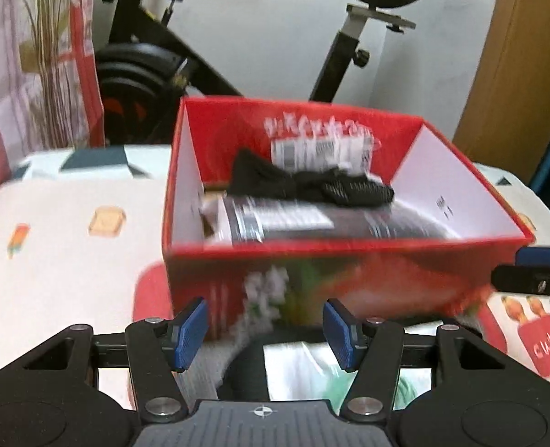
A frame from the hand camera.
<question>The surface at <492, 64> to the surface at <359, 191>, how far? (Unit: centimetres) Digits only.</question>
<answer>54.2</answer>
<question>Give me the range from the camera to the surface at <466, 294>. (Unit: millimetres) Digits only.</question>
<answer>270</answer>
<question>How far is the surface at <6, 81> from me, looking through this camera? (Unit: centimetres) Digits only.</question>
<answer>35.0</answer>
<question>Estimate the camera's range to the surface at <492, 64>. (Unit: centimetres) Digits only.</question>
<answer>58.3</answer>
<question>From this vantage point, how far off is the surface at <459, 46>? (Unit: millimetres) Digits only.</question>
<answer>697</answer>
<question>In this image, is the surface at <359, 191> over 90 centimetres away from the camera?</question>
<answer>No</answer>
